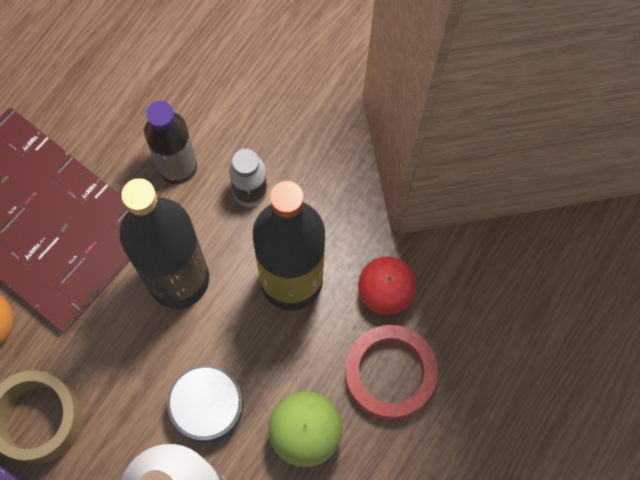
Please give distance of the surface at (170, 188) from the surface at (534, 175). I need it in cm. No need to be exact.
45 cm.

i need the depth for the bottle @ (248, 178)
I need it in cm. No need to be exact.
116 cm.

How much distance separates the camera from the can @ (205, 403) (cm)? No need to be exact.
113 cm.

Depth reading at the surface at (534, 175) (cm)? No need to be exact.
111 cm.

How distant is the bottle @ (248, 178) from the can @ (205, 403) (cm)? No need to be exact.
26 cm.

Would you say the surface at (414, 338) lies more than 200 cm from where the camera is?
No.

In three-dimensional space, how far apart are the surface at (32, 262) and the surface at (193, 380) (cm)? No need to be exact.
25 cm.

